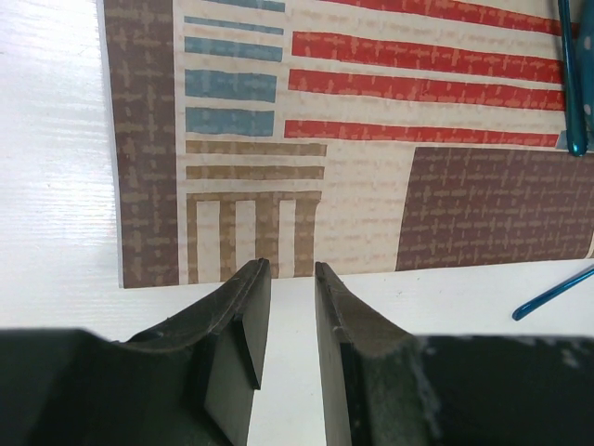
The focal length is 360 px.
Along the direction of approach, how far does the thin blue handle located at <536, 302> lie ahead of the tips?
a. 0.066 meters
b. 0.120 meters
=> a.
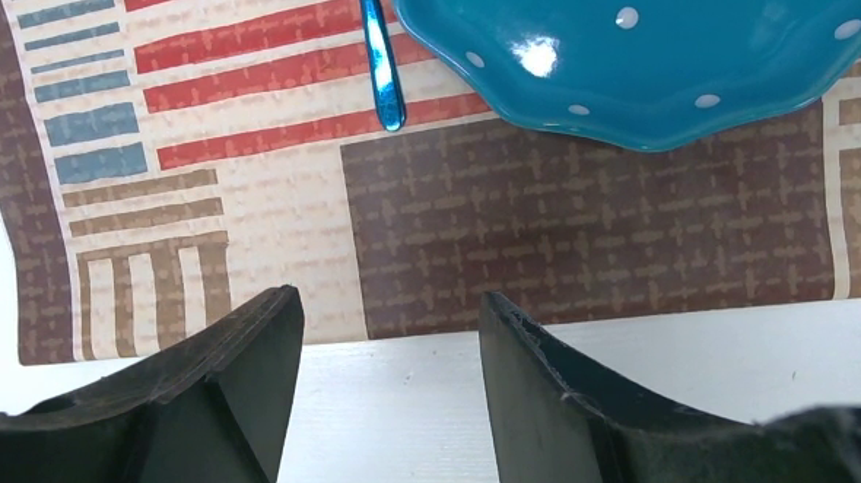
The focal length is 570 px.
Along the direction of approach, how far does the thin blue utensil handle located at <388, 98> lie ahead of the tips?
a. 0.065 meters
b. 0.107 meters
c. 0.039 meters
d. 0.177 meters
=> b.
